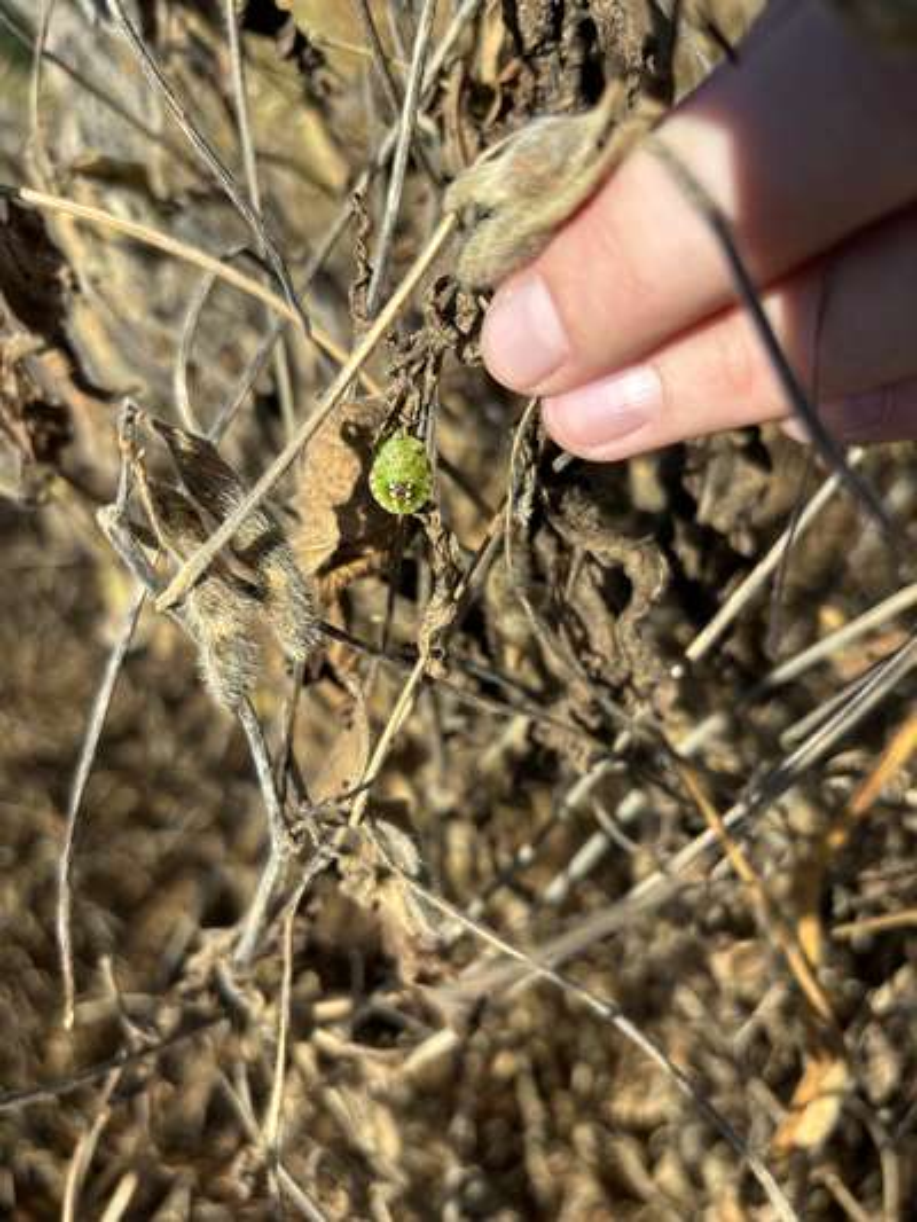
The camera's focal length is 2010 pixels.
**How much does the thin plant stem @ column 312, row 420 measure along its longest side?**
I'd say 4.6 cm.

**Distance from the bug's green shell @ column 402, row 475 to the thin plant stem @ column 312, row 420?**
Somewhere around 1.4 cm.

